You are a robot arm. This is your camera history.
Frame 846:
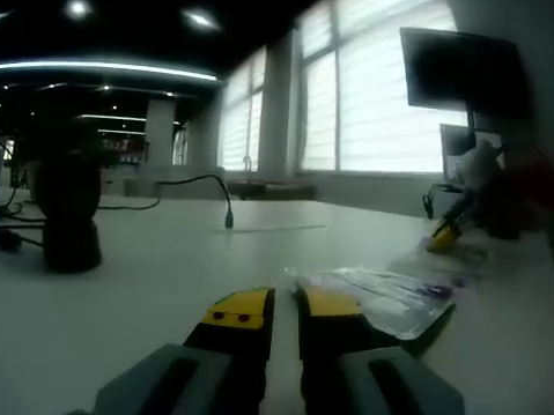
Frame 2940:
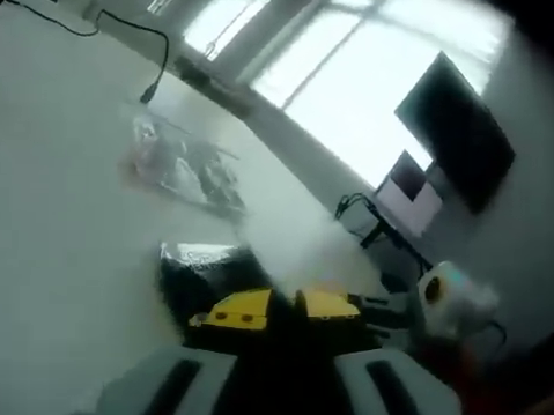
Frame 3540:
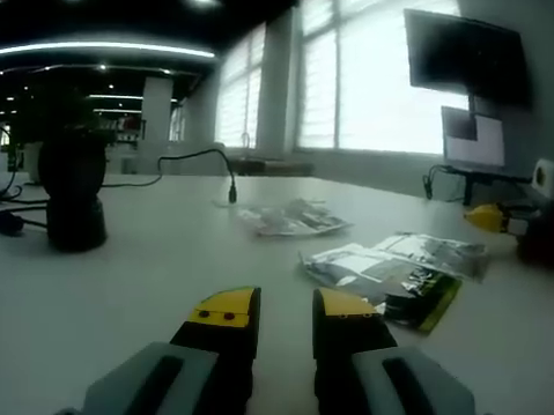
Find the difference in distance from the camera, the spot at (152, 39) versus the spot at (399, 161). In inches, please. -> 59 inches
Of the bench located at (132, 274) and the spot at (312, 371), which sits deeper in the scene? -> the bench located at (132, 274)
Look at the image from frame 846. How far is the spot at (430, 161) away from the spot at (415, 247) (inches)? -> 45 inches
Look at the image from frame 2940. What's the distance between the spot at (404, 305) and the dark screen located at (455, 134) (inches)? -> 34 inches
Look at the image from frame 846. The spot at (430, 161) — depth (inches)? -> 51 inches
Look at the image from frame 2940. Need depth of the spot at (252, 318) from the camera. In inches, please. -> 4 inches
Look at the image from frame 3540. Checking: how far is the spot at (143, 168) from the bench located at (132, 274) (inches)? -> 38 inches
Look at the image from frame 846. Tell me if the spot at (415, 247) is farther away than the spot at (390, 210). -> no
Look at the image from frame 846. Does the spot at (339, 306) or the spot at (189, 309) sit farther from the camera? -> the spot at (189, 309)
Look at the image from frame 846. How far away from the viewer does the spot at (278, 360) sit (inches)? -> 6 inches
